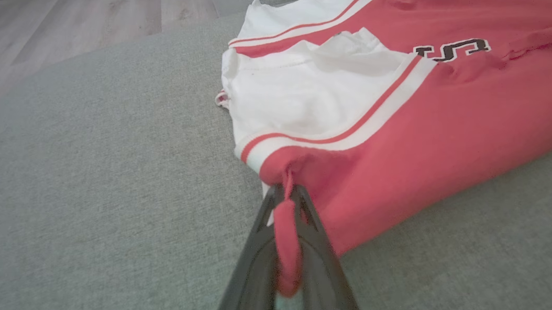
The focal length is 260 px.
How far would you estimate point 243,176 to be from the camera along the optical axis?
0.151 metres

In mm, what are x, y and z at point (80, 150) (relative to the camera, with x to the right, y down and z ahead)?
(-140, -3, 188)

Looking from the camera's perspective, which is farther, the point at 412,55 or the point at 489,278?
the point at 412,55

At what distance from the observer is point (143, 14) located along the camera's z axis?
4.585 ft

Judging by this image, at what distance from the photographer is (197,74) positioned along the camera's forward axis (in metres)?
0.229

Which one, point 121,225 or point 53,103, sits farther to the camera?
point 53,103

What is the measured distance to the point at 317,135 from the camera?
0.150m

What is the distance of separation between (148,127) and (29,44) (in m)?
1.735

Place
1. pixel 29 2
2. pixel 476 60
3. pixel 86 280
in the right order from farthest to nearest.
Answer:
pixel 29 2
pixel 476 60
pixel 86 280

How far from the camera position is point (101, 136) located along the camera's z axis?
19.4 centimetres

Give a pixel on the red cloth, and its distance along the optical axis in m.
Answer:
(286, 247), 0.076 m

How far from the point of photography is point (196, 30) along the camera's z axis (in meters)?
0.309

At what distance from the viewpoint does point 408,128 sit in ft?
0.464

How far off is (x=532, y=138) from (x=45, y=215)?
11.24 inches

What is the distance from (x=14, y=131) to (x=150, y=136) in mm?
149

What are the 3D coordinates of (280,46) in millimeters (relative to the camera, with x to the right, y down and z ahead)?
(4, -87, 211)

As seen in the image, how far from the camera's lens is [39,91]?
27.1 cm

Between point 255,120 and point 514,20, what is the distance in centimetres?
22.3
